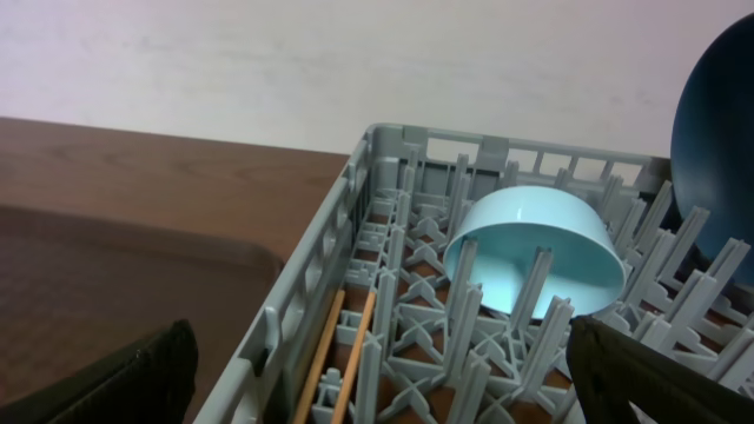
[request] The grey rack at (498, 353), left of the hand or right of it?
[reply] Right
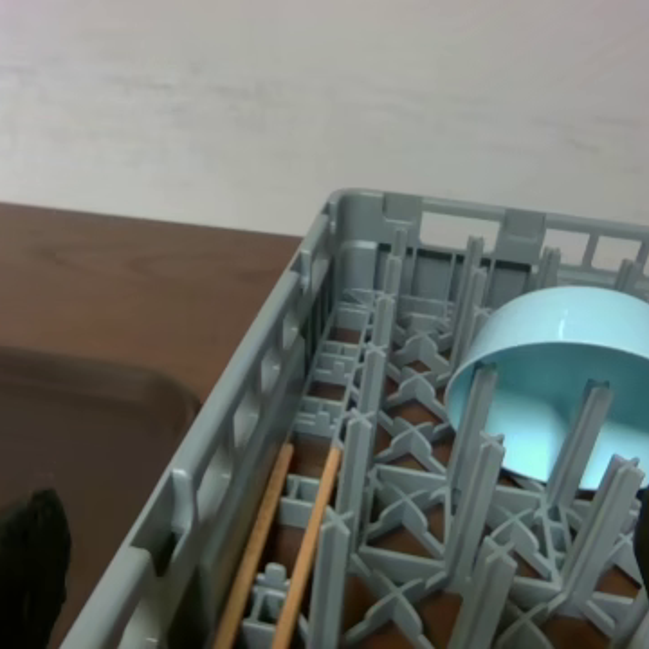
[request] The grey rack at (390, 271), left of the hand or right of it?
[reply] Right
